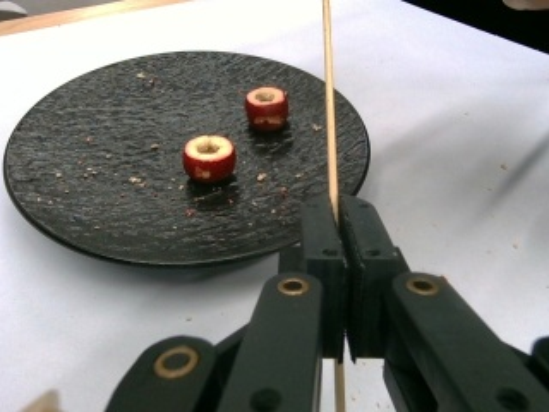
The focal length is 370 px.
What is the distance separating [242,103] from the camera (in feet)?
0.894

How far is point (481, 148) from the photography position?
271 millimetres

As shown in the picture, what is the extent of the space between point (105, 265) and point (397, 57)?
0.333 m

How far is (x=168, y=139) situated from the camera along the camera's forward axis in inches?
9.55

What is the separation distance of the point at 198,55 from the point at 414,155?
184mm

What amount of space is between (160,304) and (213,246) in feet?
0.118

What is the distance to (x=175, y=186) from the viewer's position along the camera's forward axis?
0.213m

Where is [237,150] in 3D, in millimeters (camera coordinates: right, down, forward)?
(-23, -36, 239)

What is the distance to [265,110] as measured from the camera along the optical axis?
9.55 inches

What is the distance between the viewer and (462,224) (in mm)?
217

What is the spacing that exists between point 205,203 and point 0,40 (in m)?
0.287

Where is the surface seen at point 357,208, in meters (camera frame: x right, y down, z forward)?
(0.022, 0.001, 0.097)

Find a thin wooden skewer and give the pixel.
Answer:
[328, 103]

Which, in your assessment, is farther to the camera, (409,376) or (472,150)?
(472,150)

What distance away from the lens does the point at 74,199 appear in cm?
19.2

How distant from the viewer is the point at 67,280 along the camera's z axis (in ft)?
0.591

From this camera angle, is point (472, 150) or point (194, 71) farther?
point (194, 71)

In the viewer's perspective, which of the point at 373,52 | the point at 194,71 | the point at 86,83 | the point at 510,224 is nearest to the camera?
the point at 510,224
